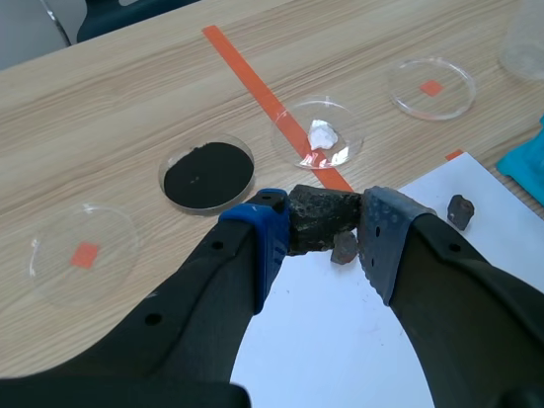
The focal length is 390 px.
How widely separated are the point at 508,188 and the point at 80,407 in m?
0.369

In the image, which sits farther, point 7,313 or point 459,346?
point 7,313

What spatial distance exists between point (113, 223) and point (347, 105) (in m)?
0.252

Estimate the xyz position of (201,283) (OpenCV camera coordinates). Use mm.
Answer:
(-15, 17, 85)

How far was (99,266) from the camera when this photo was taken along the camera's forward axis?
0.318 m

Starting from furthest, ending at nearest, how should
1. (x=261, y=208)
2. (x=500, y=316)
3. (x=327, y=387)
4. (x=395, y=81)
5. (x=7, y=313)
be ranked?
1. (x=395, y=81)
2. (x=7, y=313)
3. (x=327, y=387)
4. (x=261, y=208)
5. (x=500, y=316)

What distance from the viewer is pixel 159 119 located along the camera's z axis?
40.5 centimetres

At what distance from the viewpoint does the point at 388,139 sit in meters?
0.370

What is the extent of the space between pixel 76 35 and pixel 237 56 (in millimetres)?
785

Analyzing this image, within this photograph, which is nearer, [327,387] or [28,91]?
[327,387]

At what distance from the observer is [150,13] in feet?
3.385

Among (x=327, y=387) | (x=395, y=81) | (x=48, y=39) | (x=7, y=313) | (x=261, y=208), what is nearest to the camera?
(x=261, y=208)

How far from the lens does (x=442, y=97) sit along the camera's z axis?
0.396 metres

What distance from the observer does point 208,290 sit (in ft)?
0.275

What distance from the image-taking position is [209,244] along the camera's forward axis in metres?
0.102

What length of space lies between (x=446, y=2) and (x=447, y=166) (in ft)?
0.900

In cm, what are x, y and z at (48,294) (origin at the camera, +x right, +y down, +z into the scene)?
(-17.4, 7.1, 30.8)

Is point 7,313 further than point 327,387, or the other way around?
point 7,313

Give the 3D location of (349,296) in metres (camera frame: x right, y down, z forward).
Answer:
(0.059, 0.070, 0.289)

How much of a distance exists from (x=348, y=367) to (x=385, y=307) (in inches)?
2.00

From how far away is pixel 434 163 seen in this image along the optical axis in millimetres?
351

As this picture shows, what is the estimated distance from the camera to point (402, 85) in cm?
40.9

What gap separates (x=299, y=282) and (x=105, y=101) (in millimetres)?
292
